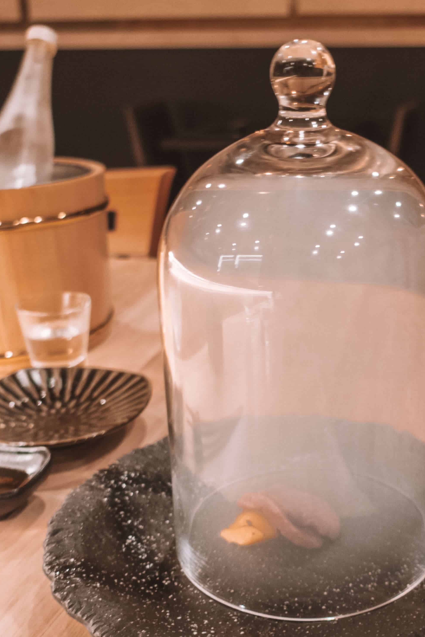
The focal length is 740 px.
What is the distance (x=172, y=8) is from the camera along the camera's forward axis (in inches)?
110

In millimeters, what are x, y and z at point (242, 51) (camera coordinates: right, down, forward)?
(112, -1010, 2759)

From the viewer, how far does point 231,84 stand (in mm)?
2810

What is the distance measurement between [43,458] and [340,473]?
229mm

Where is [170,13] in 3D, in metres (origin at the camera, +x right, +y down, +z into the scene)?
(-0.16, -1.17, 2.81)

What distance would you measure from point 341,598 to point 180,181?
7.39ft

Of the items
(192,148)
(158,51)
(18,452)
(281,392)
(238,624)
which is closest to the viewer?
(238,624)

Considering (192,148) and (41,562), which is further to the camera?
(192,148)

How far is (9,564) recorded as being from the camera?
50 centimetres

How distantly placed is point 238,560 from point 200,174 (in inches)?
9.1

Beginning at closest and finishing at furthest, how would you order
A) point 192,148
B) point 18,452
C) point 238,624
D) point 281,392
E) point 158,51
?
point 238,624 < point 281,392 < point 18,452 < point 192,148 < point 158,51

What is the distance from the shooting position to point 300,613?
1.31 ft

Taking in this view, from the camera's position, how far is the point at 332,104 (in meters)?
2.69

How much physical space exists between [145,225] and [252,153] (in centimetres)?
105

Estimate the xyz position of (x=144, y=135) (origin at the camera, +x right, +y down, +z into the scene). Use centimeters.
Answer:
(-21, -58, 233)

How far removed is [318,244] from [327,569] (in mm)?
185

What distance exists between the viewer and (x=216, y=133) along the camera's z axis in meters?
2.75

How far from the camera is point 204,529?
454 millimetres

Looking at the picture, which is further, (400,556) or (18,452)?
(18,452)

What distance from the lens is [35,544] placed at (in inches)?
20.5

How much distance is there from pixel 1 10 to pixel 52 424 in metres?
2.82

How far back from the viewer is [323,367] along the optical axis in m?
0.48

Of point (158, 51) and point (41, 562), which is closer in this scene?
point (41, 562)
